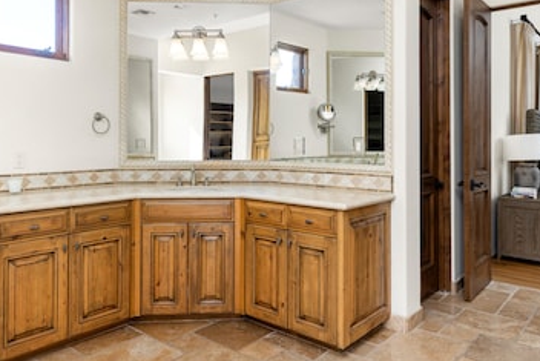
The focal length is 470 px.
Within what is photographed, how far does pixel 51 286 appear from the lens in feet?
8.79

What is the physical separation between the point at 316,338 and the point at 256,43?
2.15m

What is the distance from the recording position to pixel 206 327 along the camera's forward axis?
315 centimetres

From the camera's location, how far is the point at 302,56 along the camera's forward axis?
11.7 feet

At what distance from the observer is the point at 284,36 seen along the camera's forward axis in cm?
357

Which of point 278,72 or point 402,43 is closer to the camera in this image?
point 402,43

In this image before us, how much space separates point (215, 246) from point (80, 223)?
0.86m

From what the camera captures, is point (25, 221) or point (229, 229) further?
point (229, 229)

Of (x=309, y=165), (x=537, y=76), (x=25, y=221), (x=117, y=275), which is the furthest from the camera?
(x=537, y=76)

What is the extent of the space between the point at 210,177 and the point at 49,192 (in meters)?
1.17

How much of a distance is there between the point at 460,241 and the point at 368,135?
138 centimetres

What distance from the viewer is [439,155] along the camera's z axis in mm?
3724

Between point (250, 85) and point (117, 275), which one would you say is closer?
point (117, 275)

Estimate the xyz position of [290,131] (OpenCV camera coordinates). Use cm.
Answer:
(16, -39, 361)

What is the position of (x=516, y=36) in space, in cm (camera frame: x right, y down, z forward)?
(278, -164, 527)

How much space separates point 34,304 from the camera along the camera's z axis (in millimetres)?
2622

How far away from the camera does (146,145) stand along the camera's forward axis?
11.9 feet

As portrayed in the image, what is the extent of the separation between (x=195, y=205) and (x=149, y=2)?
1.67m

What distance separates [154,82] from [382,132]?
1.77 m

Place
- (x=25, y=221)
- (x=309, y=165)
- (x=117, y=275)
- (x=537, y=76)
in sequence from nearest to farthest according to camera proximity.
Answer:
(x=25, y=221)
(x=117, y=275)
(x=309, y=165)
(x=537, y=76)

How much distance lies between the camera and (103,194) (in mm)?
3021

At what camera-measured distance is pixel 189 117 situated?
3656 mm

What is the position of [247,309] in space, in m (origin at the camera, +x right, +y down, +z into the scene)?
(-0.15, 0.82, 3.19)
